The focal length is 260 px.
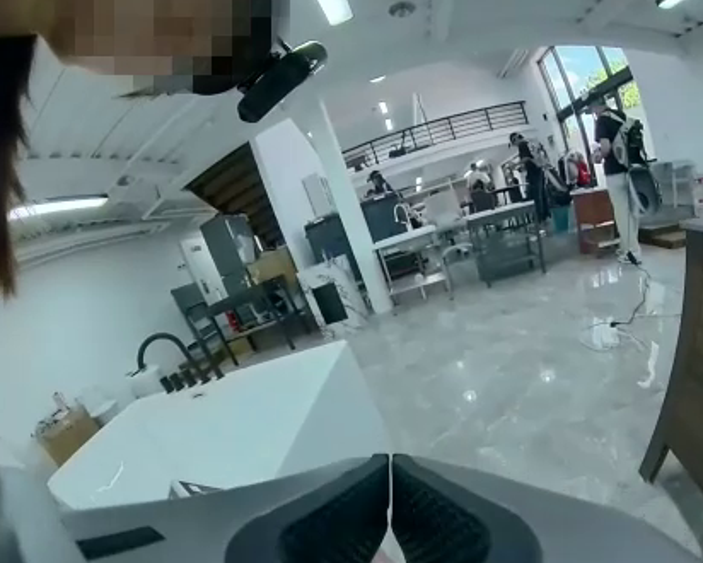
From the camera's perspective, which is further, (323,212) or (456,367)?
(323,212)

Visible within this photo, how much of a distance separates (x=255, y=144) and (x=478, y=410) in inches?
146.90

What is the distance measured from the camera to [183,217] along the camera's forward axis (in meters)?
4.480

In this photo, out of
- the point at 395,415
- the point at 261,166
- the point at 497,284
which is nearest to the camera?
the point at 395,415

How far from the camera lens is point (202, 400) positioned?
86.2 centimetres

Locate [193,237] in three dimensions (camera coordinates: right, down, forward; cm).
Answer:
(-324.1, -96.3, 506.8)

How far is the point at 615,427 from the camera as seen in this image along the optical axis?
1.760ft

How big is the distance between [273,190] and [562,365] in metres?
3.481

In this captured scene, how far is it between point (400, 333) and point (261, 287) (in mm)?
1612

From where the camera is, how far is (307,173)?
4.598 meters

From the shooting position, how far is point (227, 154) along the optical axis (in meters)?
3.433

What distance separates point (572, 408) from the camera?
0.724 metres

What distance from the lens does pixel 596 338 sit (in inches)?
40.63

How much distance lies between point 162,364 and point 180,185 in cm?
271.3

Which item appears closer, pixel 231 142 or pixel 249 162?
pixel 231 142

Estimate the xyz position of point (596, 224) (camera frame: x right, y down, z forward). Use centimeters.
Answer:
(267.8, -77.6, 213.1)

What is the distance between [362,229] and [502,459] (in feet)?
8.561

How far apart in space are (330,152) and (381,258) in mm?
1329

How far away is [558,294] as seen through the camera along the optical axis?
1733 millimetres

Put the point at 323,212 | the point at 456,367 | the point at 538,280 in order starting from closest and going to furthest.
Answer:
1. the point at 456,367
2. the point at 538,280
3. the point at 323,212

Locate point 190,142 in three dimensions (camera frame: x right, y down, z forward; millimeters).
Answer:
(-2075, -1814, 2997)

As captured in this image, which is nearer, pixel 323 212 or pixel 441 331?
pixel 441 331

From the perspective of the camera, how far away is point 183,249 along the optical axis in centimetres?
474.6
